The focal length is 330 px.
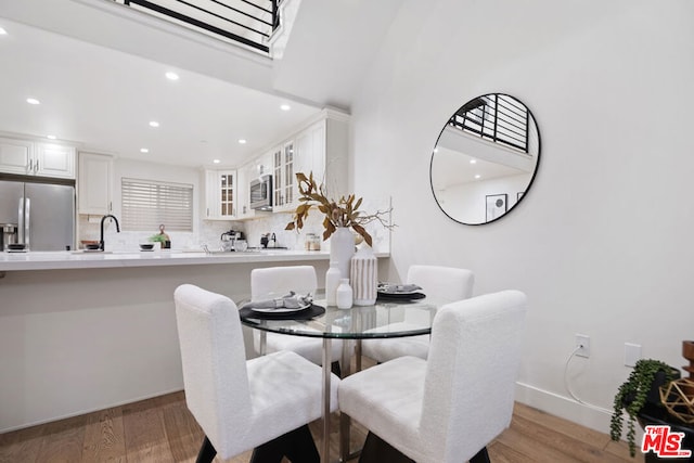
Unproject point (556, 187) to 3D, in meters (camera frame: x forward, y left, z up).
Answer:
(1.95, -1.25, 0.26)

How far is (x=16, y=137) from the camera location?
4.02 meters

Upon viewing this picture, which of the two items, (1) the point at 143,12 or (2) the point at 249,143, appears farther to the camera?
(2) the point at 249,143

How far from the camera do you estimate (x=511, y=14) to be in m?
2.20

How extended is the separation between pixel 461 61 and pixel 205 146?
3.48 metres

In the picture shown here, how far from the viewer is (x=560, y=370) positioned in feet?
6.34

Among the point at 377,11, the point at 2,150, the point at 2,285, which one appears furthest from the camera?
the point at 2,150

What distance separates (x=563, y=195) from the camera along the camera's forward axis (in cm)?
192

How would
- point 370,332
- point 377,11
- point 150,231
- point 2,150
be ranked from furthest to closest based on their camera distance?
1. point 150,231
2. point 2,150
3. point 377,11
4. point 370,332

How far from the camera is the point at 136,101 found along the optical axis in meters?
3.08

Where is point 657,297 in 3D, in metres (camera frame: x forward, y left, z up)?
(1.61, -1.52, -0.32)

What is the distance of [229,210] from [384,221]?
3491 millimetres

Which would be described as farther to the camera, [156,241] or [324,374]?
[156,241]

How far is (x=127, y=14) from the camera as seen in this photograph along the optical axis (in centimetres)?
231

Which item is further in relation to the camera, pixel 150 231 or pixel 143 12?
pixel 150 231

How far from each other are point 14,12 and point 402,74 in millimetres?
2718

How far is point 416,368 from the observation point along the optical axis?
142 cm

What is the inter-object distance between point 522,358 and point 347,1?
301 centimetres

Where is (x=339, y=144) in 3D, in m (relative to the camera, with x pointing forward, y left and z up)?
(3.50, 0.08, 0.92)

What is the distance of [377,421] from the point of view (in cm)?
112

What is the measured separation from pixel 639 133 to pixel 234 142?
4.05 metres

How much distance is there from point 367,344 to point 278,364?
67 cm

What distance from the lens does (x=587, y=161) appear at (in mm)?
1828
